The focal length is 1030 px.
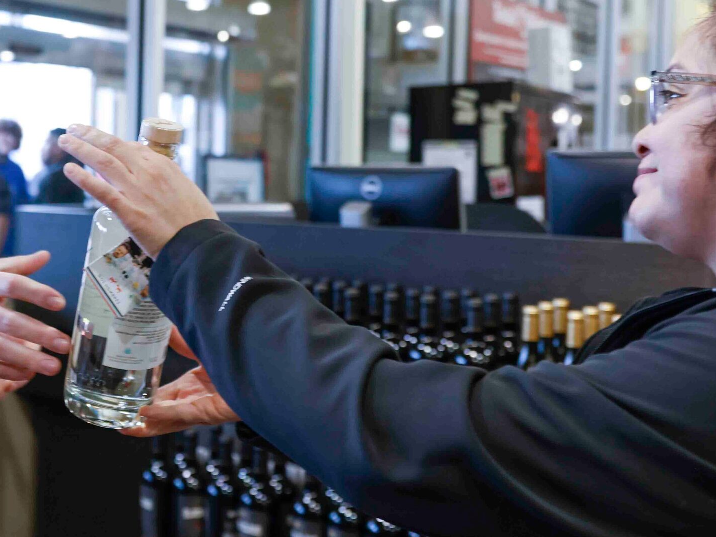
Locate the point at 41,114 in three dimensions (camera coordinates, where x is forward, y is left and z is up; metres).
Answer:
(3.89, 1.22, 0.60)

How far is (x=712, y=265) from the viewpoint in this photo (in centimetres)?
105

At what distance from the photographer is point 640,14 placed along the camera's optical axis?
901cm

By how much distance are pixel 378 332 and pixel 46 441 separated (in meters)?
1.41

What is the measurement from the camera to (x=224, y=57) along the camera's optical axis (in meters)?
4.83

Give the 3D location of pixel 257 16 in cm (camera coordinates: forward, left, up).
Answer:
(513, 50, 125)

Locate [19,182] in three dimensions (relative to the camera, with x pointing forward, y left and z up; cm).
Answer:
(368, 124, 32)

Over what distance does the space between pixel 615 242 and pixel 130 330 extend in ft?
4.91

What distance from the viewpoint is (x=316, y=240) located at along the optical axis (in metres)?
2.77

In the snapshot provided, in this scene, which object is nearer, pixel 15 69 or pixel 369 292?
pixel 369 292

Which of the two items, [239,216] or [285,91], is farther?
[285,91]

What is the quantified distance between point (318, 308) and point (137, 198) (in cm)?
20

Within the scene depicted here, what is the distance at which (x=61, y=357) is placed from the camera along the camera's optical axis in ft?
9.70

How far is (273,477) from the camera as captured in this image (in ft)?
7.76

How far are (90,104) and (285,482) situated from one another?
233 centimetres

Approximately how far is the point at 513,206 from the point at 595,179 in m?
2.10

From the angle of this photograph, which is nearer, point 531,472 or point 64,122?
point 531,472

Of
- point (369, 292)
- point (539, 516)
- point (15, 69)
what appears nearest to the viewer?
point (539, 516)

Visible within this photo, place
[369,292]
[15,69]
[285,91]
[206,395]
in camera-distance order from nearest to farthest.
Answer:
1. [206,395]
2. [369,292]
3. [15,69]
4. [285,91]

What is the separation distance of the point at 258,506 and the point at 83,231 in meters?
1.25

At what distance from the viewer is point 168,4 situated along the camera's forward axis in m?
4.29

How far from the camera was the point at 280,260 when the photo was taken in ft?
9.33

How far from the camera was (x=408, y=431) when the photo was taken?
81cm
